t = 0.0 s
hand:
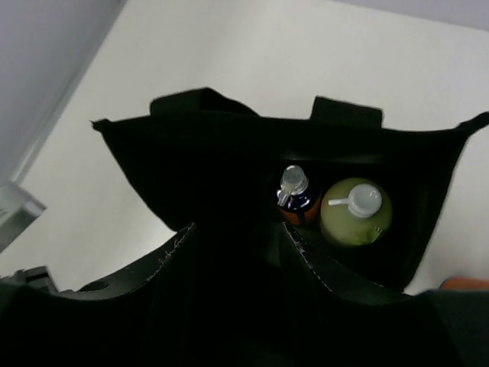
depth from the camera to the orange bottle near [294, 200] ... 309 millimeters
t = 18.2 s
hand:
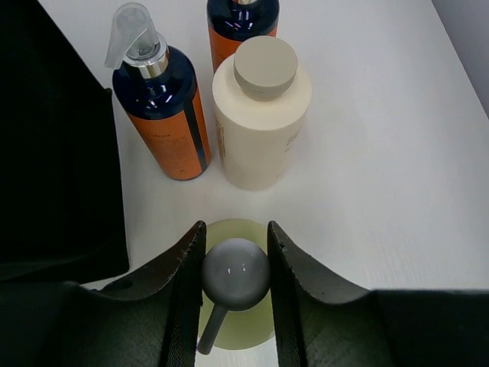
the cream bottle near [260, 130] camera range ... 197 millimeters
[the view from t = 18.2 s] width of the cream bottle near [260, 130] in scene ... 62 millimeters
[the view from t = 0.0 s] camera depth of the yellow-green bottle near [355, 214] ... 287 millimeters
